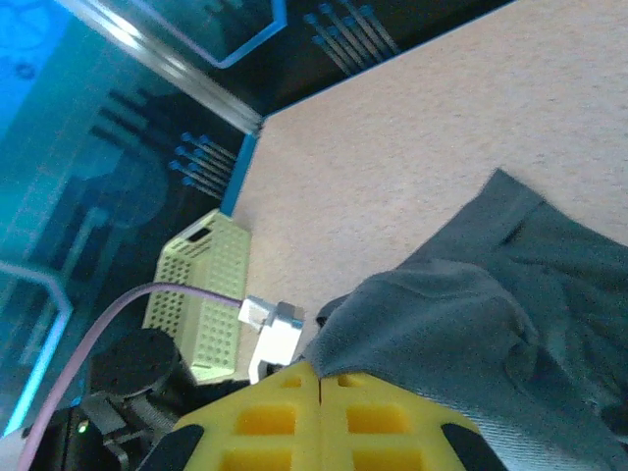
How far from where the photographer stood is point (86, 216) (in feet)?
2.35

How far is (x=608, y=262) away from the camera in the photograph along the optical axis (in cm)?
30.7

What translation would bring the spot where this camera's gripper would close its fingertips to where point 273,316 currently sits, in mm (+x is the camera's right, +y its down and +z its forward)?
(-35, 27, 214)

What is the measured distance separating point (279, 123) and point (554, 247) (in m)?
0.65

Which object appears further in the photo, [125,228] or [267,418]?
[125,228]

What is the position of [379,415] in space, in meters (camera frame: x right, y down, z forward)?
(0.012, 0.033, 0.072)

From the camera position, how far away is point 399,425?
7.0 cm

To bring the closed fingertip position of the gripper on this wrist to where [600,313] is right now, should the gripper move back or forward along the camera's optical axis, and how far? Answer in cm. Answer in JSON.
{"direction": "forward", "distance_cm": 20.5}

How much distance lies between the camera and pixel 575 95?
396mm

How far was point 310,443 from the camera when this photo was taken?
0.191ft

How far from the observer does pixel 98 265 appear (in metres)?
0.73

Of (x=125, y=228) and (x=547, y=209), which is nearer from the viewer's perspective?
(x=547, y=209)

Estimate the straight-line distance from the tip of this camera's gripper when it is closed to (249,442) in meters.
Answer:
0.04

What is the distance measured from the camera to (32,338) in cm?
65.3

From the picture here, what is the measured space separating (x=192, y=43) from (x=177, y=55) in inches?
2.27

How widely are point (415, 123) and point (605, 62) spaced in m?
0.22

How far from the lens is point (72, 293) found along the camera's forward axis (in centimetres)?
69.6

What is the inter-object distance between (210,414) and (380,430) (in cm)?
3.2

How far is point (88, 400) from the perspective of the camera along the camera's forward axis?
26.1 cm

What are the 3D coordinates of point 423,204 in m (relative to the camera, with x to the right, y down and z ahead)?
(0.135, -0.044, 0.480)

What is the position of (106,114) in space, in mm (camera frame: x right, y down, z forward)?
(-409, -245, 745)

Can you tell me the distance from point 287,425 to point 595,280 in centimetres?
33.3

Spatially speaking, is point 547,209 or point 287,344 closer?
point 287,344

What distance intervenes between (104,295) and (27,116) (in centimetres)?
34.4

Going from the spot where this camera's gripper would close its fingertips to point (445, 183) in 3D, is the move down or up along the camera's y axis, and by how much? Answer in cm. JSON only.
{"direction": "up", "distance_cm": 10.4}

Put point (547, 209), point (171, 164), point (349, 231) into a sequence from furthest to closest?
point (171, 164)
point (349, 231)
point (547, 209)

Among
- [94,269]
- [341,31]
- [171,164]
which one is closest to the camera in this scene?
[341,31]
